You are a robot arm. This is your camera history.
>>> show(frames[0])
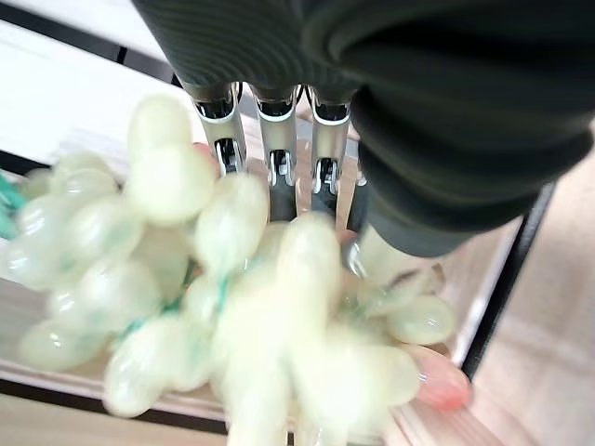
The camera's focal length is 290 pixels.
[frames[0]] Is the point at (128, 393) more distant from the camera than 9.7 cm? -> yes
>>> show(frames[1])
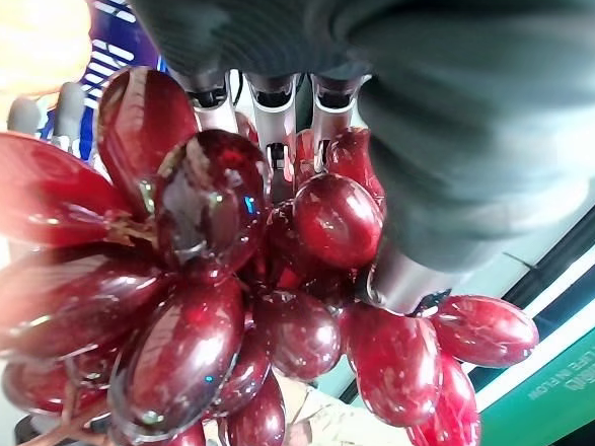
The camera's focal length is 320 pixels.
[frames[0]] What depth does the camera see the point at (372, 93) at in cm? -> 6.3
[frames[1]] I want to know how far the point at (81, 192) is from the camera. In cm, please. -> 8.6
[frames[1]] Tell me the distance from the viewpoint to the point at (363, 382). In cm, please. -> 9.2
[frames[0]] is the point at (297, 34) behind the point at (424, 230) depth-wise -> no
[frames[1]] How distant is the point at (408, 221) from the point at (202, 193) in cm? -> 4.7
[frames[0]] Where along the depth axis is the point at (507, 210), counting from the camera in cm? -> 7.8
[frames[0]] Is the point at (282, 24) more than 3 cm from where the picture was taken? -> yes
